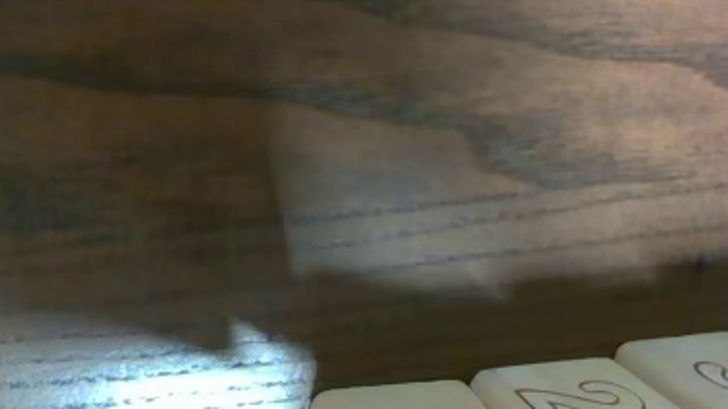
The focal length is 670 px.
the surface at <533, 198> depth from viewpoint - 12 cm.
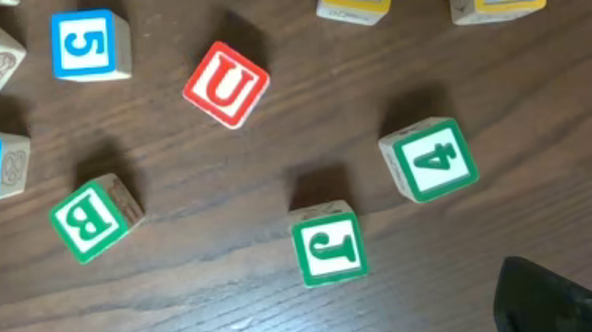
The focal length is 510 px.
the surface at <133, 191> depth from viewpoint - 26 cm.
